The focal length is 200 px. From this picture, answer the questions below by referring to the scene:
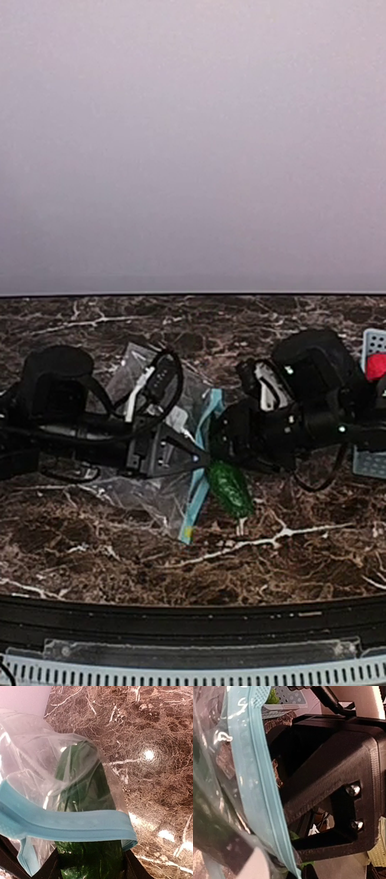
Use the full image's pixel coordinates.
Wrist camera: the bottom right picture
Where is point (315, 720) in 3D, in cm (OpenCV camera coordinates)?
(1.7, -4.0, 12.1)

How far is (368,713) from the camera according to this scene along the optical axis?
99 mm

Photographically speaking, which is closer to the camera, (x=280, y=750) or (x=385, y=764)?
(x=385, y=764)

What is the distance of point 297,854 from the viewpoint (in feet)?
0.284

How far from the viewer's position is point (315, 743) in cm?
11.6

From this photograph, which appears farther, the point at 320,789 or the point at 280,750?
the point at 280,750

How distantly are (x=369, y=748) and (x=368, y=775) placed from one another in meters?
0.012

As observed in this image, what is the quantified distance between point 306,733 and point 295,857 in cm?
7.4

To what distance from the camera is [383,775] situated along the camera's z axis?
0.084 metres

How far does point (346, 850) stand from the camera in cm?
9.6

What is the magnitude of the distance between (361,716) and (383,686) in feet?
0.072

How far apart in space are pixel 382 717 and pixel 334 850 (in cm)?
7.7

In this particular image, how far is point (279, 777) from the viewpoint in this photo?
138mm

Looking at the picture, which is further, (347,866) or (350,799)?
(347,866)

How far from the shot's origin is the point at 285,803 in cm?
7.6

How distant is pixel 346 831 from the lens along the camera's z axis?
99mm

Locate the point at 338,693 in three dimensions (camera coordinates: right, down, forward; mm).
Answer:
(28, -51, 102)

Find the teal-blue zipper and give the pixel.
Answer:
[254,757]
